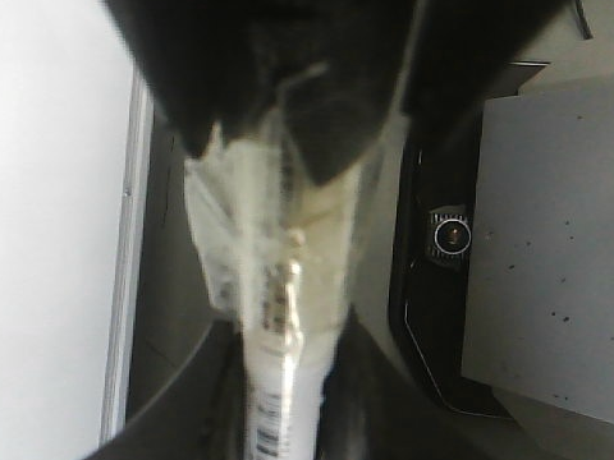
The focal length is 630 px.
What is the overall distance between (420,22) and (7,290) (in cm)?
31.8

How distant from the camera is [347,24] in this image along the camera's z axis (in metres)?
0.063

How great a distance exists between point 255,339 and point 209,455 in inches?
0.86

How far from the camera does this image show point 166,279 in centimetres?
92.4

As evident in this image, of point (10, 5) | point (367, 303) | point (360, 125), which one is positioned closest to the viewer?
point (360, 125)

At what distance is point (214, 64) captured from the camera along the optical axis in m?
0.068

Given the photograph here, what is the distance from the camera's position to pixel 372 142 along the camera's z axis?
0.239 ft

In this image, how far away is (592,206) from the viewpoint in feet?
1.896

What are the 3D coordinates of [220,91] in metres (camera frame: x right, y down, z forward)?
(-0.010, -0.016, 0.071)

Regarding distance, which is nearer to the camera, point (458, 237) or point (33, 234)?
point (33, 234)

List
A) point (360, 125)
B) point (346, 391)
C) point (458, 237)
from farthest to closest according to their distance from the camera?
1. point (458, 237)
2. point (346, 391)
3. point (360, 125)

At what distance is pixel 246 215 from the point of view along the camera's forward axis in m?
0.079

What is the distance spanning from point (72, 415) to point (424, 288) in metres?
0.566

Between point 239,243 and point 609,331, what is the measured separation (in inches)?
21.14

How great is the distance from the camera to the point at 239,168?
75 mm

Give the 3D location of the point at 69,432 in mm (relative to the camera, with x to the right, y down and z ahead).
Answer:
(-138, 118, 366)

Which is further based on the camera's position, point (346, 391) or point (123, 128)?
point (123, 128)

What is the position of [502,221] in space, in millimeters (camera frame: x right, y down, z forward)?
(221, -9, 723)

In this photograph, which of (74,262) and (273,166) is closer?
(273,166)

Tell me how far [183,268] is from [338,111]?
87.7 cm

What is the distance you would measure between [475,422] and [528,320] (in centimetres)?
29.1

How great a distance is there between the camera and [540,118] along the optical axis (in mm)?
672

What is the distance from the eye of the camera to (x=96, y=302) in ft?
1.210
